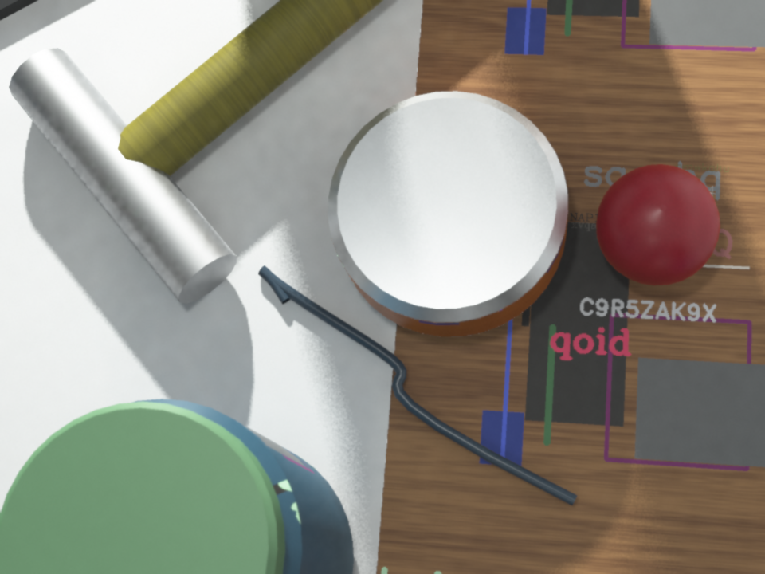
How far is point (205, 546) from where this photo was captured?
0.342 m

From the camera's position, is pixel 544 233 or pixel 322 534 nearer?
pixel 322 534

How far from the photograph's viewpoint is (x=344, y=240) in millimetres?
457

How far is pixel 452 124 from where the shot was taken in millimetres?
462

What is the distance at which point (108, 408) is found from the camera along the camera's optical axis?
13.96 inches

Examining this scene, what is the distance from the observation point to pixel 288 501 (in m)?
0.360

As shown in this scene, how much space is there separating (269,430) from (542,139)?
5.72 inches

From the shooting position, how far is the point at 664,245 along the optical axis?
440mm

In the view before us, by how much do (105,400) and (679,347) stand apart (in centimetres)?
21.3

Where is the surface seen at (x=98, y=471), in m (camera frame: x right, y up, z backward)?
(-0.076, -0.050, -0.350)

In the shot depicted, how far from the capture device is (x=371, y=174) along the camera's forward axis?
461 mm

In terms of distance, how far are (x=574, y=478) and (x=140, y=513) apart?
17.8cm

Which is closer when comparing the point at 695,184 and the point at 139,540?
the point at 139,540

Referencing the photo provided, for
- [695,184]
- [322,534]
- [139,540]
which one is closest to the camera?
[139,540]

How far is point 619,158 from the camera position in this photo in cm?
48.9

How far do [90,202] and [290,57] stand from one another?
9.7 cm

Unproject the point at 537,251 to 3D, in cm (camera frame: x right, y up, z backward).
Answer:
(5.3, 1.2, -44.8)

